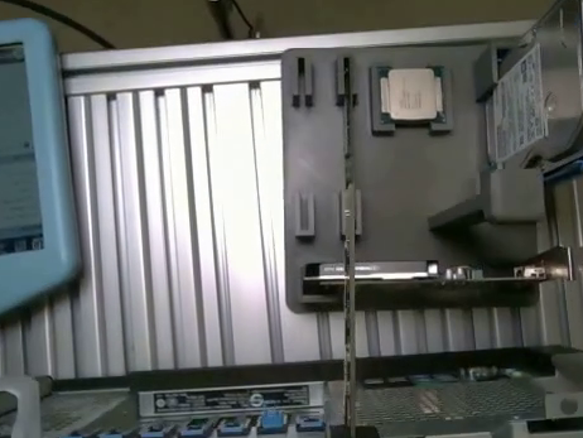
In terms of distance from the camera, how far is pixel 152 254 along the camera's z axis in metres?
0.41

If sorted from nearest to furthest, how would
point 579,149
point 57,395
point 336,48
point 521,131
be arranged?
point 579,149, point 521,131, point 57,395, point 336,48

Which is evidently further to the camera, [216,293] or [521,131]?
[216,293]

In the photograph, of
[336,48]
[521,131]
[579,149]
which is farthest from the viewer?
[336,48]

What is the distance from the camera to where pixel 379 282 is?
1.052 feet

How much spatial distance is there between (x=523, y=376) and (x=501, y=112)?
197 millimetres

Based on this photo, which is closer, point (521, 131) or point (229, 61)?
point (521, 131)

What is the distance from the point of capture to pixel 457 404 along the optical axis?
27.9 cm

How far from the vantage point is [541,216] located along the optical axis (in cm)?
26.4

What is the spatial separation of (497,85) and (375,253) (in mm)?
159

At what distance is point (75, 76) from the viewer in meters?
0.44

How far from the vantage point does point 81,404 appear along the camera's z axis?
343 millimetres

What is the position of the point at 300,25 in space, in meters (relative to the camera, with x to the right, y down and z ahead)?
(0.026, -0.504, 1.338)

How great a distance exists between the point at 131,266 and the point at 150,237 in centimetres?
2.8

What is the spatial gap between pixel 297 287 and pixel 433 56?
0.22m

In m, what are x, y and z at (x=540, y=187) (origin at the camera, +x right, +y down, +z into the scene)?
(0.136, -0.017, 0.266)

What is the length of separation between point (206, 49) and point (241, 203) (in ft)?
0.44

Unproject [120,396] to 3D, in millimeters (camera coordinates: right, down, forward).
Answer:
(-125, 130, 359)

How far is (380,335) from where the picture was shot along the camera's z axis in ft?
1.30

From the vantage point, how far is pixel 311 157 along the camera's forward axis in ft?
1.34

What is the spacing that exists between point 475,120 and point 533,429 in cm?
25.8

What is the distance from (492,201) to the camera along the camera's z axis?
0.876 feet

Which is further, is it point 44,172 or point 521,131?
point 44,172
